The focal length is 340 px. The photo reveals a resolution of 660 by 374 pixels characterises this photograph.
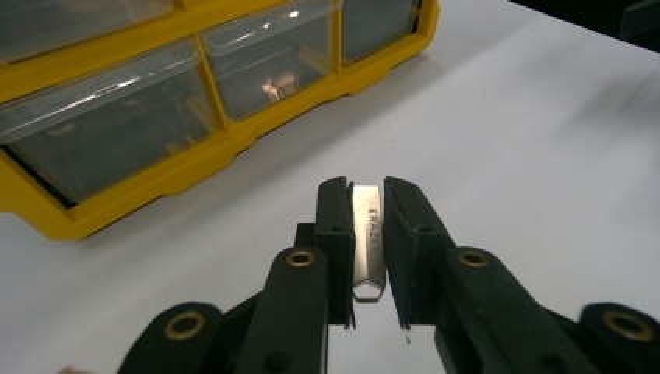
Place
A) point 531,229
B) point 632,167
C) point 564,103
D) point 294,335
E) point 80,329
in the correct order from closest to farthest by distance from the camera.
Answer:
point 294,335, point 80,329, point 531,229, point 632,167, point 564,103

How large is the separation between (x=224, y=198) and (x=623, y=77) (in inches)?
16.70

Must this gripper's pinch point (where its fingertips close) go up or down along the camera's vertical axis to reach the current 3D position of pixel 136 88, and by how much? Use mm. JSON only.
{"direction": "up", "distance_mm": 65}

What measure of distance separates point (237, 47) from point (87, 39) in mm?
82

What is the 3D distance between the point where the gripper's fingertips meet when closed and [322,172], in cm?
16.6

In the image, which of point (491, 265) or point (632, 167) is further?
point (632, 167)

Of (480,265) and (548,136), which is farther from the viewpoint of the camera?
(548,136)

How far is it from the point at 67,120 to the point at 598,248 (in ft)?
1.15

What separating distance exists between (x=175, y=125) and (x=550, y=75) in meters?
0.38

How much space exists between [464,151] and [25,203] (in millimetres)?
309

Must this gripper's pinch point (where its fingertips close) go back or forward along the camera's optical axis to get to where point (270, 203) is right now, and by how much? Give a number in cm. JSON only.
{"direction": "forward", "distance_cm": 14.4}

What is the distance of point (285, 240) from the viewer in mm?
237

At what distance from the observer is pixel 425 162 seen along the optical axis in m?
0.28

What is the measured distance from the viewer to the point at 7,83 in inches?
6.29

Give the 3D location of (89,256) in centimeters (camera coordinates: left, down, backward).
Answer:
(16.6, 4.8, -23.0)

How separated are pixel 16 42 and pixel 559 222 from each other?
0.34m

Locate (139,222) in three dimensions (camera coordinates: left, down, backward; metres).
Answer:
(0.141, 0.026, -0.247)

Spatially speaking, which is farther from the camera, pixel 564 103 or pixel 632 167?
pixel 564 103

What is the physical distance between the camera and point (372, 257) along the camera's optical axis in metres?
0.09

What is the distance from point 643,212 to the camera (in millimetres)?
252

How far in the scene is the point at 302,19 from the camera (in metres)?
0.25

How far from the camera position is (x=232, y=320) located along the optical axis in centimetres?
6.4

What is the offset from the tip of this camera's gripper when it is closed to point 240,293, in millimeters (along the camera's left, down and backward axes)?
(67, 60, -100)

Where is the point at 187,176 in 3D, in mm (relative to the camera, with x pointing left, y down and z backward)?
(109, -8, -257)

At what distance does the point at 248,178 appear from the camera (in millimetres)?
273

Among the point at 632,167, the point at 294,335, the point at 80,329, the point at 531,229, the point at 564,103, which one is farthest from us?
the point at 564,103

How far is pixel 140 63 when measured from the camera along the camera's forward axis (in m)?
0.19
